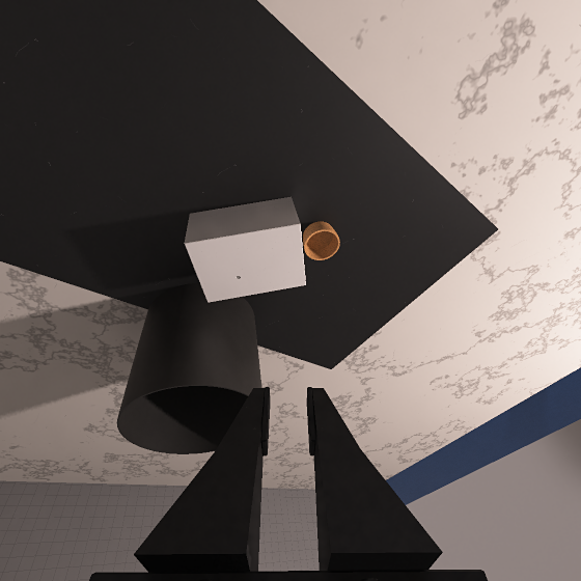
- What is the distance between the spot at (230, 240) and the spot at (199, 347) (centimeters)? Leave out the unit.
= 10.5
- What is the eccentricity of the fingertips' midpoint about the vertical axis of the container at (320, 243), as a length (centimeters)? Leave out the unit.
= 9.4
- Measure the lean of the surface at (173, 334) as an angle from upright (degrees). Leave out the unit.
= 1
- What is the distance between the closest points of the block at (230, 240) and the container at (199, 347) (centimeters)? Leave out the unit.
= 1.9
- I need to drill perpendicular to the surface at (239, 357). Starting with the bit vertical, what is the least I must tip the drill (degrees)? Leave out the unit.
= 89
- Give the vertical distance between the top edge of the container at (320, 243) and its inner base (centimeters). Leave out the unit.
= 1.6
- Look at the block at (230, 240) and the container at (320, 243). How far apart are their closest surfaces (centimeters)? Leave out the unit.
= 0.6
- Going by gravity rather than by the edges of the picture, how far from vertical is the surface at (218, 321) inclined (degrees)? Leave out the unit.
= 1
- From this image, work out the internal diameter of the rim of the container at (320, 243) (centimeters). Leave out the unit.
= 3.4
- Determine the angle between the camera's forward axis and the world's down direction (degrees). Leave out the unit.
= 42
